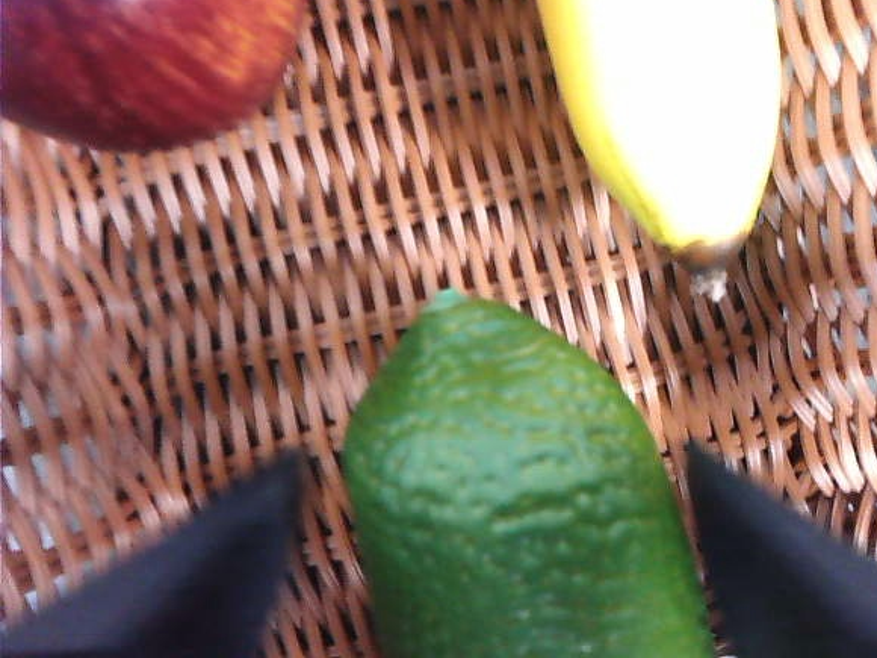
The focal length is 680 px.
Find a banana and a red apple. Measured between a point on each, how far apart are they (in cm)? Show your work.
Banana: at (658, 68), depth: about 10.9 cm
Red apple: at (144, 31), depth: about 9.7 cm
Offset in the image plane: about 7.5 cm
Depth offset = 10.9 - 9.7 = 1.2 cm
Distance = sqrt(offset in the image plane^2 + depth offset^2) = sqrt(7.5^2 + 1.2^2) = 7.6 cm
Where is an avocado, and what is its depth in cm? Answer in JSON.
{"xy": [522, 499], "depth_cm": 9.3}
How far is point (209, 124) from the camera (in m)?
0.115
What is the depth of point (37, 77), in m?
0.097
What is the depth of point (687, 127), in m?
0.110
